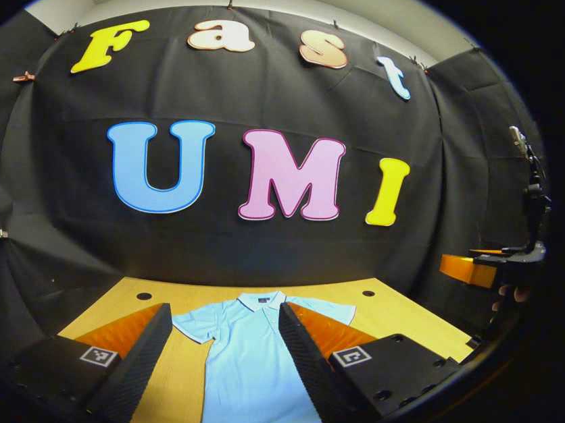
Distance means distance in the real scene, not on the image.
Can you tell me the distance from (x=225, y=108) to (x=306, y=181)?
354mm

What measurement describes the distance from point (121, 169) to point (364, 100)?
0.88 metres

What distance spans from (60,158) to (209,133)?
1.664ft

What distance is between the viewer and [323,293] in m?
0.79

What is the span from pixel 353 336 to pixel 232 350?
0.46 m

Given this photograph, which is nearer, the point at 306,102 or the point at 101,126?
the point at 101,126

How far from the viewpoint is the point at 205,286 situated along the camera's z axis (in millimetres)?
733

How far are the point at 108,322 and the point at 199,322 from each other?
10.75 inches

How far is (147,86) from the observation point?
453 millimetres

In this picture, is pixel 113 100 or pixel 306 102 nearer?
pixel 113 100

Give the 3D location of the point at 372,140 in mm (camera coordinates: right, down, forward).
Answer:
(352, -291, 731)

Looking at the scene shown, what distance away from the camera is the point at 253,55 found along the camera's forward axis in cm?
54.8

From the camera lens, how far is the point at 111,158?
18.35 inches

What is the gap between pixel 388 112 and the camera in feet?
2.39

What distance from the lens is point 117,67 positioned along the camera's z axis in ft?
1.28

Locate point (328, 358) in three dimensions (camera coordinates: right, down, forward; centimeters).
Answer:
(2.7, 7.7, 7.8)

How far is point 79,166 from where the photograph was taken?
432mm

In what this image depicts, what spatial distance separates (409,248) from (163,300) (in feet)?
3.44

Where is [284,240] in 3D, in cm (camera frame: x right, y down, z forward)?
(1.0, 10.9, 72.8)

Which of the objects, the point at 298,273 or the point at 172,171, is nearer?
the point at 172,171

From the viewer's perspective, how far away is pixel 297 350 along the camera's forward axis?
104mm
